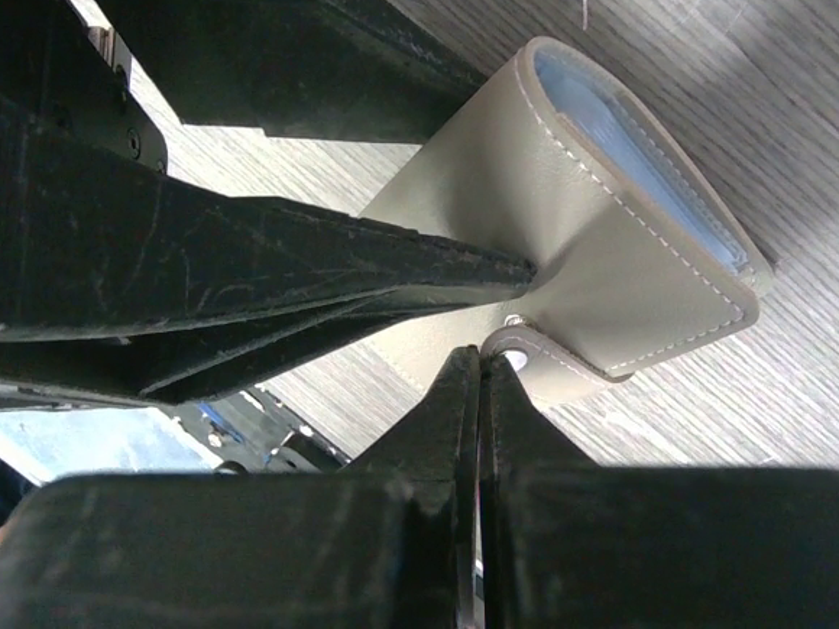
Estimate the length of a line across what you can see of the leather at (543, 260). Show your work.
Actual span: about 7.0 cm
Edges: (426, 143), (648, 365)
Span in the image = sqrt((648 - 426)^2 + (365 - 143)^2) = 314 px
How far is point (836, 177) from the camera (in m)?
0.127
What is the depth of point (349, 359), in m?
0.252
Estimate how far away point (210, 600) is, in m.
0.030
